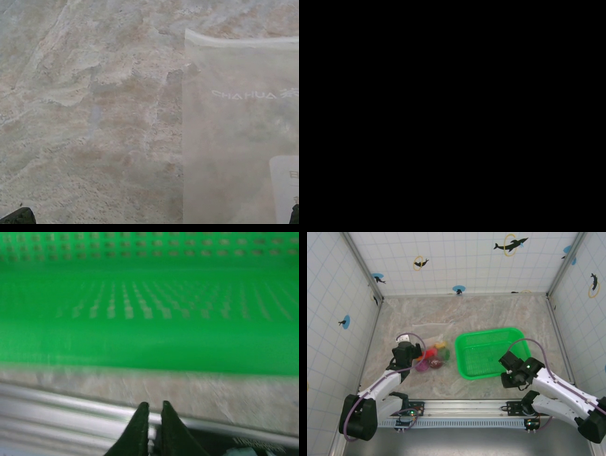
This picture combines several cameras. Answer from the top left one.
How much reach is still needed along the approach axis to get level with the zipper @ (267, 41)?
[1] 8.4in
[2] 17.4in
[1] 8.4in

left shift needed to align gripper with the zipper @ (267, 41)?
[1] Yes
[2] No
[2] No

